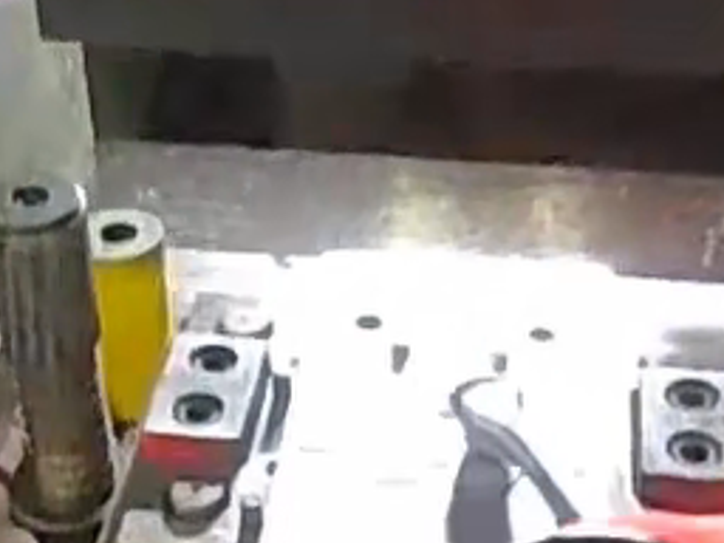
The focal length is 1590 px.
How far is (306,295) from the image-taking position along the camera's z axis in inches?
26.83

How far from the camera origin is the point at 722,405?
602mm

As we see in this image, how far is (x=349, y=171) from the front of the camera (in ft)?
5.005

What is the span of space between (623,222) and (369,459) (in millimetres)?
931

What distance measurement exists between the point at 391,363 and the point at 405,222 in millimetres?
828

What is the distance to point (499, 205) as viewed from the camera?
1489mm

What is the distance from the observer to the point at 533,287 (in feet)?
2.288

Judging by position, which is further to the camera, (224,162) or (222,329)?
(224,162)

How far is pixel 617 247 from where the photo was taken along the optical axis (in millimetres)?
1441

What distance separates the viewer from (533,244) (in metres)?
1.432

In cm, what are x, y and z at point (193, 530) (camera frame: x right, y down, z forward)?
(-6.0, 9.3, 56.4)

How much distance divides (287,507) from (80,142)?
0.815 m

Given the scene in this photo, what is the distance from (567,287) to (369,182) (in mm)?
832

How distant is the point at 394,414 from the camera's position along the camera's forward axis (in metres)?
0.611

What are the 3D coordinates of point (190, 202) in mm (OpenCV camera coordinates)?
(-167, -67, 1540)

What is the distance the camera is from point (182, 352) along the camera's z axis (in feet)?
2.051

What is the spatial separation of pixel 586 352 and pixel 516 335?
30 millimetres

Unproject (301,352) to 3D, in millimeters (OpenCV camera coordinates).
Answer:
(-25, 33, 643)

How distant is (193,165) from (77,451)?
0.935 meters
